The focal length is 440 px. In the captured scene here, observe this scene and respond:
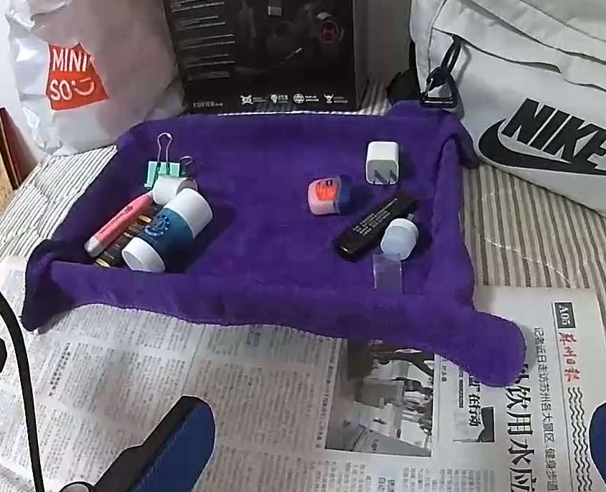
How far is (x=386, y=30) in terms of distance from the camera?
488 mm

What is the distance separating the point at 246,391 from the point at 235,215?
0.526 ft

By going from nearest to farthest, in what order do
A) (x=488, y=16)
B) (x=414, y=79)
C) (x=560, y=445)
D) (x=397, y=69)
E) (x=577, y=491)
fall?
(x=577, y=491)
(x=560, y=445)
(x=488, y=16)
(x=414, y=79)
(x=397, y=69)

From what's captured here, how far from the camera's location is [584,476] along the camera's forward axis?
183mm

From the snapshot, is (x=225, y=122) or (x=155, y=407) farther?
(x=225, y=122)

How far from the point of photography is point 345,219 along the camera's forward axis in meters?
0.352

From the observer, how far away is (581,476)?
0.601 ft

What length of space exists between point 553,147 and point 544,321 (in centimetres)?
14.7

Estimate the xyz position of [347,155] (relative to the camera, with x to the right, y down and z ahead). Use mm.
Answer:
(40, -85, 407)

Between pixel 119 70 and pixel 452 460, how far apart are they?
48.0cm

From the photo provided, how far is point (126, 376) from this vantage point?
0.944 ft

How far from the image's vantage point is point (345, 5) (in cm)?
39.1

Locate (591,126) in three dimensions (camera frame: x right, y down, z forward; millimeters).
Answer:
(211, -96, 272)

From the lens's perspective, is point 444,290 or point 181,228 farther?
point 181,228

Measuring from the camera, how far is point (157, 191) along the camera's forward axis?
38.4cm

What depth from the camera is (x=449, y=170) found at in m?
0.334

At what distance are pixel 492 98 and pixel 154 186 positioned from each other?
301 mm
